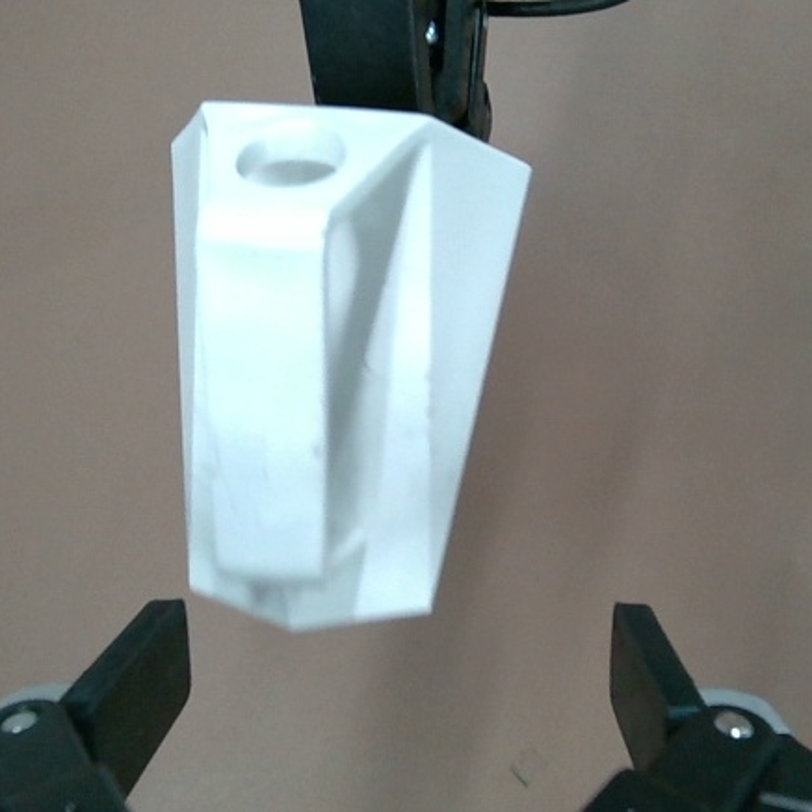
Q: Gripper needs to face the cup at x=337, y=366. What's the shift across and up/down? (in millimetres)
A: 14 millimeters left and 63 millimeters up.
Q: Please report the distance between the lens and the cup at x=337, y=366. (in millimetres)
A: 167 millimeters.
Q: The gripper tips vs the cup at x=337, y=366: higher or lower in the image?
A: Lower.
